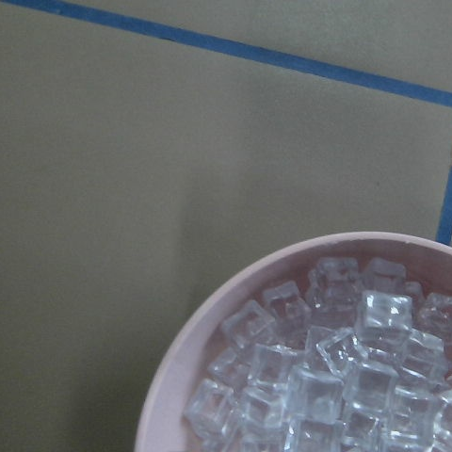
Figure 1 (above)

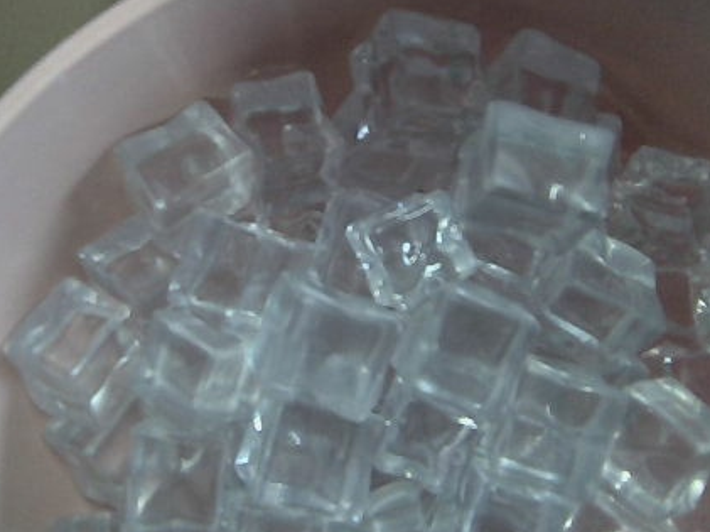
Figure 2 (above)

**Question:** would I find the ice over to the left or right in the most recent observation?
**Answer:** Left.

